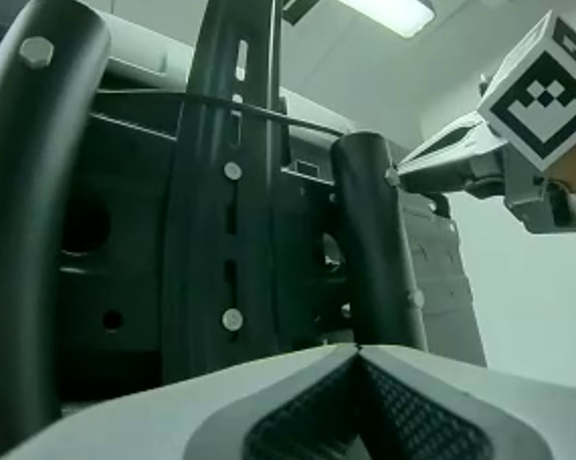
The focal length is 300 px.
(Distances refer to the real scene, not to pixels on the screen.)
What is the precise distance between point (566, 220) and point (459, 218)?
1.290 m

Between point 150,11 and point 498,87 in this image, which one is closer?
point 498,87

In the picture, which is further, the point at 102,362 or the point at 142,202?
the point at 142,202

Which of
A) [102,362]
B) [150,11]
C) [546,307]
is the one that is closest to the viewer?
[102,362]

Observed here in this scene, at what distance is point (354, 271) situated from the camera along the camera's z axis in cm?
20.7

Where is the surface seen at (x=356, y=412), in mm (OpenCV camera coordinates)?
(22, 67, 101)

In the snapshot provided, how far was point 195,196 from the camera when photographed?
6.78 inches

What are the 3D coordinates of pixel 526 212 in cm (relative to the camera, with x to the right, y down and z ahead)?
(18.1, -1.0, 18.9)

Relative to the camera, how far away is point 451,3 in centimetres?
123.2

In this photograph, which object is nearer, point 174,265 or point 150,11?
point 174,265

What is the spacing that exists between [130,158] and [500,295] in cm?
140.0

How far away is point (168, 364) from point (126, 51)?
0.307 meters

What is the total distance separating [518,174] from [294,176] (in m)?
0.166

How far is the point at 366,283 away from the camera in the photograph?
0.199 metres

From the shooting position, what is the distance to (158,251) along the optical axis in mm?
157

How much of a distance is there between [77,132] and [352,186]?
0.551ft

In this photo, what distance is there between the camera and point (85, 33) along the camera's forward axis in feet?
0.364

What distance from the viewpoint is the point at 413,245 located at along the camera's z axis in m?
0.303

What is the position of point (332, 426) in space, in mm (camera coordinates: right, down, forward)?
(12, 64, 91)

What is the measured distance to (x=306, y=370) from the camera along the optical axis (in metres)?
0.094

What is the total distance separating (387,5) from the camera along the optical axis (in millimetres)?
959

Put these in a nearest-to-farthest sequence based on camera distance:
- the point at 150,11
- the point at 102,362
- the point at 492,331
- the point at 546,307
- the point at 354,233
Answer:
the point at 102,362 → the point at 354,233 → the point at 546,307 → the point at 492,331 → the point at 150,11

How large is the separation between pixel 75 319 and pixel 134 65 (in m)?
0.256
